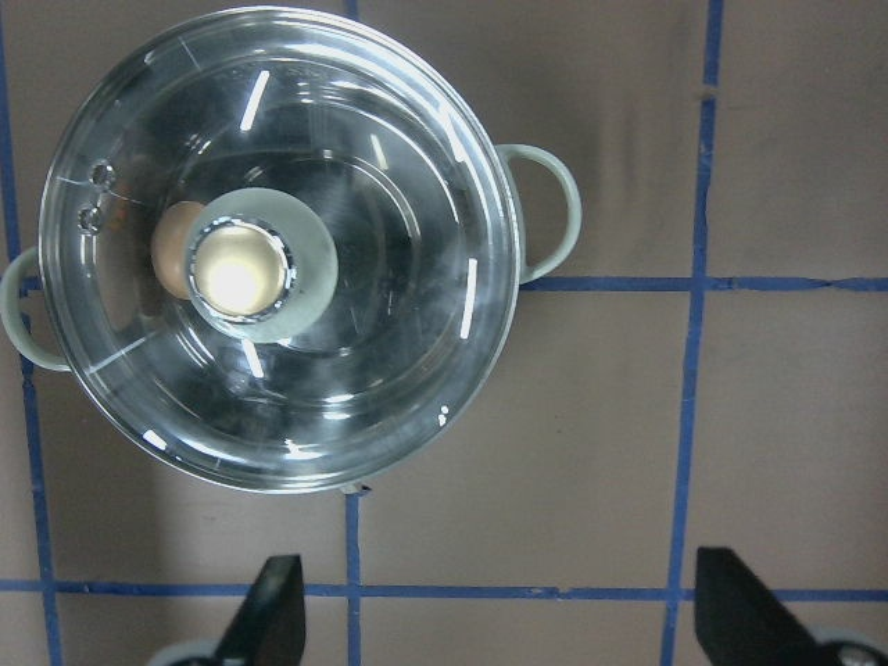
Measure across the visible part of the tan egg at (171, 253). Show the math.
Actual size ≈ 5.1 cm
Edge pixels: (166, 287), (181, 203)
Size in pixels = √((181 - 166)² + (287 - 203)²) = 85 px
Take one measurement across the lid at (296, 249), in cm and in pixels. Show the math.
Actual size ≈ 24.0 cm
Edge pixels: (40, 249), (515, 249)
Size in pixels = 515 - 40 = 475 px
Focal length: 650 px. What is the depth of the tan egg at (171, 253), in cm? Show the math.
Distance = focal length · actual size / size in pixels = 650 · 5.1 / 85 = 39.0 cm
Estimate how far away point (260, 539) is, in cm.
49.1
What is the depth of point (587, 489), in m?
0.480
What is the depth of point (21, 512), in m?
0.491
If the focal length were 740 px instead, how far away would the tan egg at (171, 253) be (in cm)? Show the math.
Distance = focal length · actual size / size in pixels = 740 · 5.1 / 85 = 44.4 cm
